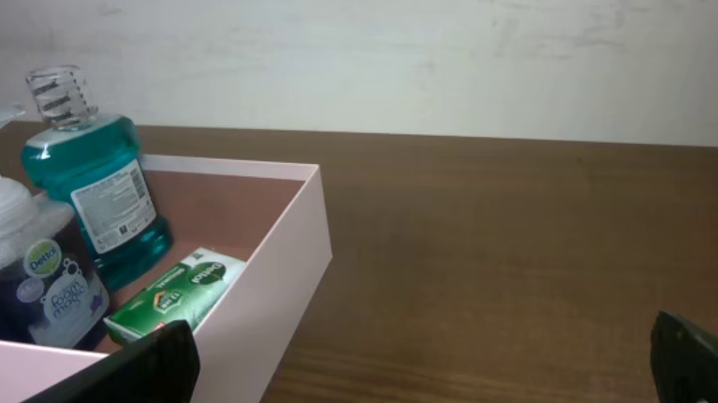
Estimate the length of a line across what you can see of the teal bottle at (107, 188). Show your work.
Actual size ≈ 17.2 cm
Opposite edges: (28, 75), (158, 260)
Apparent size = √((158 − 28)² + (260 − 75)²) = 226 px
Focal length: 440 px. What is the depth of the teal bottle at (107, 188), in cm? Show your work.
Depth = focal length × actual size ÷ apparent size = 440 × 17.2 ÷ 226 = 33.5 cm
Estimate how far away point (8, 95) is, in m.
0.702
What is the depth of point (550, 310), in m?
0.331
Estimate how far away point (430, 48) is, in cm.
57.1
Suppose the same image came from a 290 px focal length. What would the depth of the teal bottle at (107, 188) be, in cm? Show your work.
Depth = focal length × actual size ÷ apparent size = 290 × 17.2 ÷ 226 = 22.1 cm
